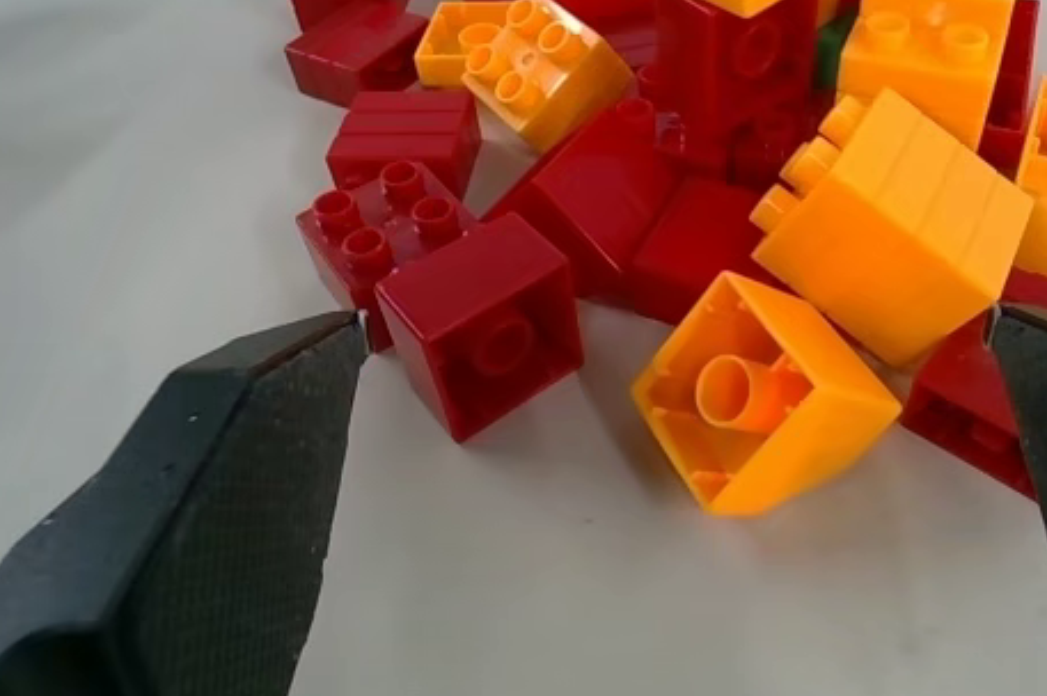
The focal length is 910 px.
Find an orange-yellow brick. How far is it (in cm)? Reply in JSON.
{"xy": [757, 399], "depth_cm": 13.9}
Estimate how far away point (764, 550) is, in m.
0.150
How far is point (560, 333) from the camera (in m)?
0.170
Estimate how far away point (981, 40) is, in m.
0.171
